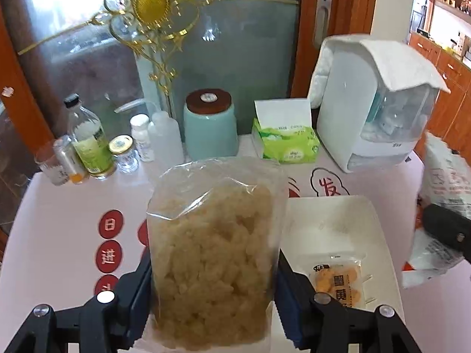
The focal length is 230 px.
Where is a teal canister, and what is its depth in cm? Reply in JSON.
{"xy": [210, 125], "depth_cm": 40.4}
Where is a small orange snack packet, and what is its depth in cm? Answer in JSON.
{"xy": [338, 276], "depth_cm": 27.9}
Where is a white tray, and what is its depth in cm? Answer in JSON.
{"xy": [332, 214], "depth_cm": 34.1}
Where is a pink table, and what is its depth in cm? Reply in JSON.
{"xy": [62, 225], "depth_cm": 40.6}
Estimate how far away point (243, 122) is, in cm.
55.7
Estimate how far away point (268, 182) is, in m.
0.101
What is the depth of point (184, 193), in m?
0.101
